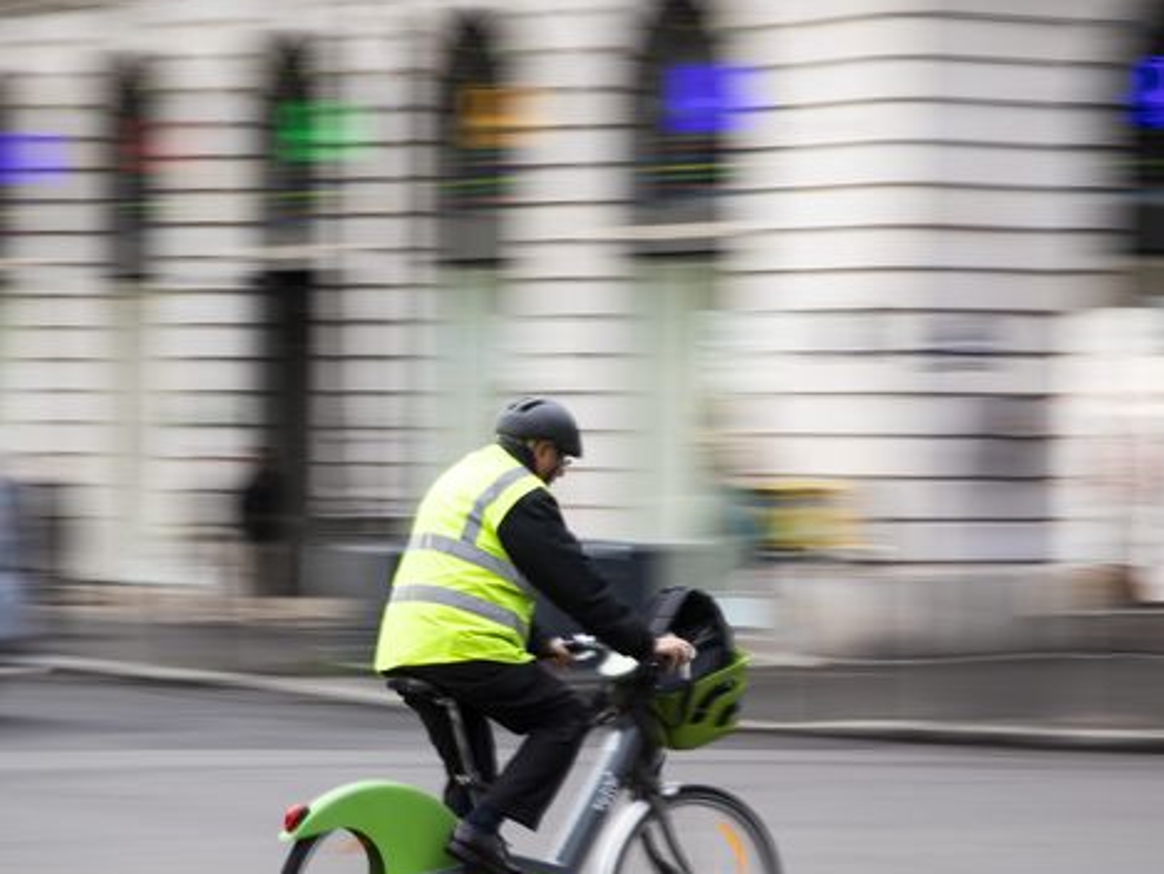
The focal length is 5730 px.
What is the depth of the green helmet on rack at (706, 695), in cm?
1542.2
